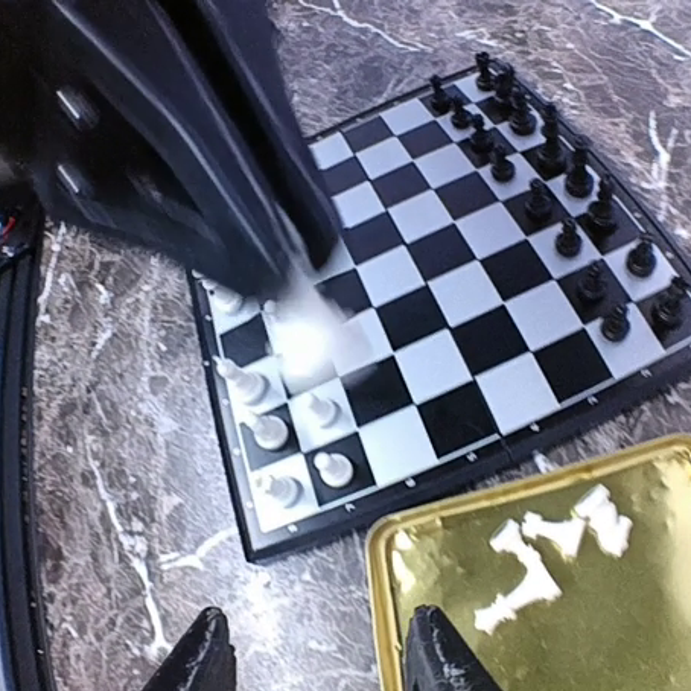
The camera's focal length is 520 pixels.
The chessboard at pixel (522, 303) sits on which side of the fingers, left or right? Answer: Right
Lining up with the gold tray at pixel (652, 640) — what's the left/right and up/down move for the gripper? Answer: 151 mm to the right, then 103 mm down
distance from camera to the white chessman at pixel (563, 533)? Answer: 215 mm
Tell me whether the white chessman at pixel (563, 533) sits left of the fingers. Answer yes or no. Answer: No
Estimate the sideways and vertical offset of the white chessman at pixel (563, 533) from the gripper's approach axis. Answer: 113 mm to the right, then 75 mm down
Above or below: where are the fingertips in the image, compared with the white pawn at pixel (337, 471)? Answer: Below
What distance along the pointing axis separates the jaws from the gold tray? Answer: 49 mm
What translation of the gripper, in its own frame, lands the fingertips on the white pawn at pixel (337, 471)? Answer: 8 mm to the right, then 65 mm down, then 141 mm forward
